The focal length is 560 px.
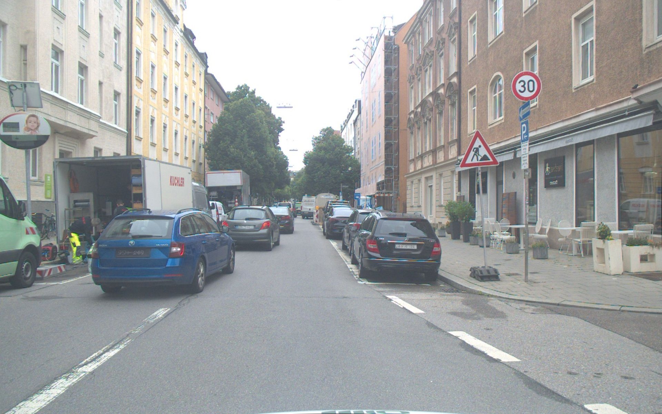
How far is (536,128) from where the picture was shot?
19503 millimetres

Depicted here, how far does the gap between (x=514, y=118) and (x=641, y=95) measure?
922cm

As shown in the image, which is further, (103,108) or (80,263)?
(103,108)

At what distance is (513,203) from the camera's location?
2164cm

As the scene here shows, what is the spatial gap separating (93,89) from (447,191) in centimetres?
1949

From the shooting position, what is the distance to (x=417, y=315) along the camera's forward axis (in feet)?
26.6

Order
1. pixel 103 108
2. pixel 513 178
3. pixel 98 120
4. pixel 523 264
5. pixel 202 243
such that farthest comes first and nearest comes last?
pixel 103 108 > pixel 98 120 > pixel 513 178 > pixel 523 264 > pixel 202 243

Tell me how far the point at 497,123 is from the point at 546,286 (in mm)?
13901

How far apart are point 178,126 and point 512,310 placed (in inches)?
1751

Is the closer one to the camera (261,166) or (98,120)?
(98,120)

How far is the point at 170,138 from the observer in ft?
152

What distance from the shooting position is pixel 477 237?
68.8ft

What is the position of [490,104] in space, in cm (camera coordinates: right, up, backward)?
(677, 417, -2448)

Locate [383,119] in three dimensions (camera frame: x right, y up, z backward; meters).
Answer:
(4.01, 6.82, -47.47)

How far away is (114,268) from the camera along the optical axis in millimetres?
8850

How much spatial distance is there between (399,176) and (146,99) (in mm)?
21102

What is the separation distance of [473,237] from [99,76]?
67.6 feet

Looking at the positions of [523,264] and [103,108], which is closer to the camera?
[523,264]

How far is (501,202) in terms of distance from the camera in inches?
961

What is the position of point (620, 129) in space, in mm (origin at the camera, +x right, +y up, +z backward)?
(7017, 1746, -13772)

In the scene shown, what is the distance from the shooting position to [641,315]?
8135mm

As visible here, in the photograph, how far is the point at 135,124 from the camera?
3707cm

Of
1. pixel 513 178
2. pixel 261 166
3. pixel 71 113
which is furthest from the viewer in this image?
pixel 261 166
